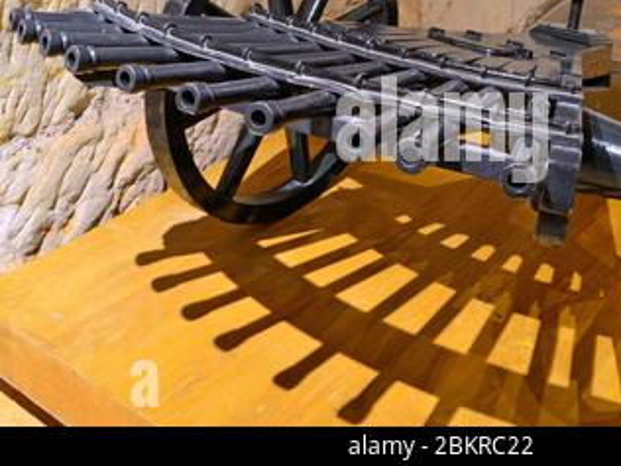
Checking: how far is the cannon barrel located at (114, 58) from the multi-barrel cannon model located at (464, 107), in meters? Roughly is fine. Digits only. 0.4
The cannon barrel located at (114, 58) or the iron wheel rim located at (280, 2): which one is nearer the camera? cannon barrel
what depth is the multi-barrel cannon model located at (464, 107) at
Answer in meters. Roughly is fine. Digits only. 1.7
